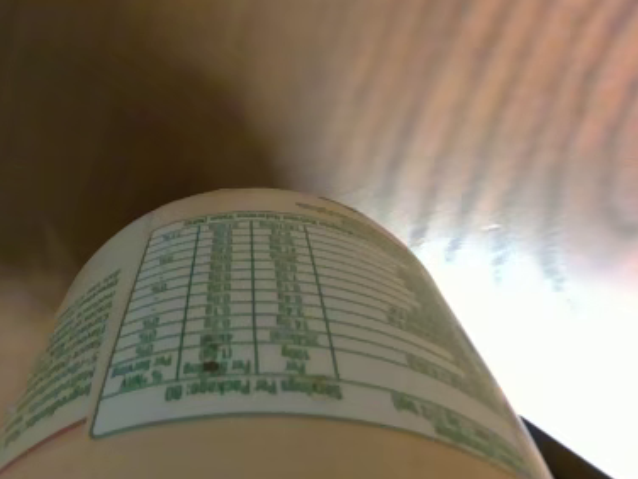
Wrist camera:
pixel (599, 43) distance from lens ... 13 centimeters
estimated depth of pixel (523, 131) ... 13 centimeters
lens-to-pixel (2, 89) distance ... 11 centimeters
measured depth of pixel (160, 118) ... 12 centimeters
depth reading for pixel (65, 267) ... 12 centimeters
